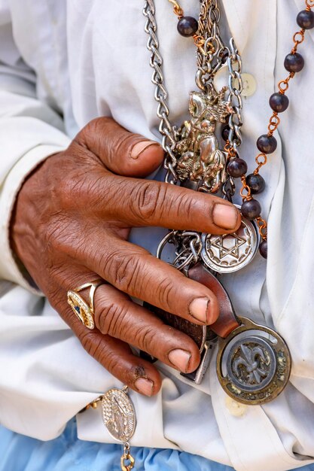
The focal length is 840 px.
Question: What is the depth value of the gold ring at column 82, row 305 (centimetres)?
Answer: 44.0 centimetres

